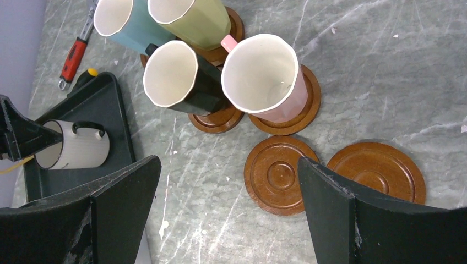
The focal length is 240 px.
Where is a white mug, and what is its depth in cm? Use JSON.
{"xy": [80, 152], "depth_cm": 42.9}
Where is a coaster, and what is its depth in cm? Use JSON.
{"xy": [271, 164], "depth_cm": 34.0}
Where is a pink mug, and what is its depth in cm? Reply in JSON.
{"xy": [261, 78], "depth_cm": 31.2}
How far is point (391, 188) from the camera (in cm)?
27.7
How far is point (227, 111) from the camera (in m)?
0.38
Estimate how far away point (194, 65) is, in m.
0.30
